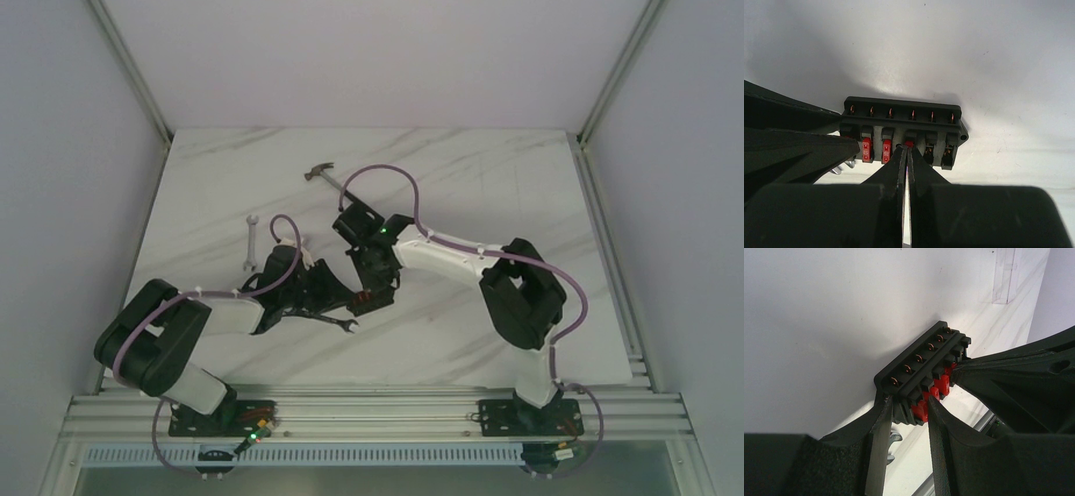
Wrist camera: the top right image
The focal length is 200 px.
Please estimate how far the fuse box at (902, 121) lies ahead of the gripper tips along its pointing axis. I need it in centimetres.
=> 1.8
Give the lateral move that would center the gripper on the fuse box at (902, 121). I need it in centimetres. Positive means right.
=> -0.1
